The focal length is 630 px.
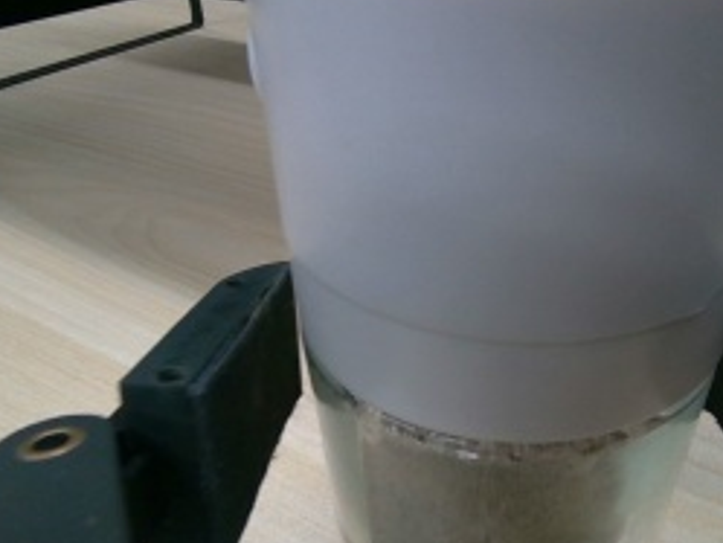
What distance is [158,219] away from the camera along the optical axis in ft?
0.836

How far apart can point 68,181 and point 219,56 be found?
0.170m

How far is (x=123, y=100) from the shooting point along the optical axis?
1.192 ft

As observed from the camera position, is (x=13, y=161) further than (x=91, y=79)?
No

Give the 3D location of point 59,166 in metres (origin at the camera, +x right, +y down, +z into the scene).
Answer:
(-0.132, -0.046, 0.297)

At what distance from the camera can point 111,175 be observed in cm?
28.7

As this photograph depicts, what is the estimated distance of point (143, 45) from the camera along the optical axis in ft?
1.474

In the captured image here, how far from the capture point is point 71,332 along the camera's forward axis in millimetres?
202

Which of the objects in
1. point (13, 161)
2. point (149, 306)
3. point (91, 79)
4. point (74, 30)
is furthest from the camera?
point (74, 30)

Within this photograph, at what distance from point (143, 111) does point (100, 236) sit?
12.3 cm

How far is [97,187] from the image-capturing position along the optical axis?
27.9 centimetres

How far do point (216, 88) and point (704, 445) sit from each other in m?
0.317

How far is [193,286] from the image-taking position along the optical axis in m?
0.216

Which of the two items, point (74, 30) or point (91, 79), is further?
point (74, 30)

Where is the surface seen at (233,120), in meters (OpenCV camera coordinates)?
(-0.064, -0.077, 0.331)

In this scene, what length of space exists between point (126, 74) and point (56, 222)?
0.579ft

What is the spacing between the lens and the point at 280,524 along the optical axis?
143 millimetres
